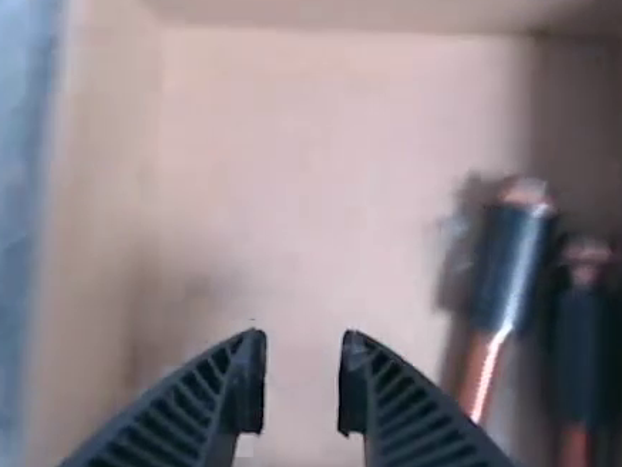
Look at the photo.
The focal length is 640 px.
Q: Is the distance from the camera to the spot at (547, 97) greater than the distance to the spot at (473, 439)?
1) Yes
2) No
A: 1) Yes
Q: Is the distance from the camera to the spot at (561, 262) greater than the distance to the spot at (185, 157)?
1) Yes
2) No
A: 2) No
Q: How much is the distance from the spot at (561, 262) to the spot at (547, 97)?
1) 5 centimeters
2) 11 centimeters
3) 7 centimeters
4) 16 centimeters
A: 1) 5 centimeters
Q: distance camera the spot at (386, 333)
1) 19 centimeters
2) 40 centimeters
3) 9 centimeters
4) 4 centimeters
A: 1) 19 centimeters
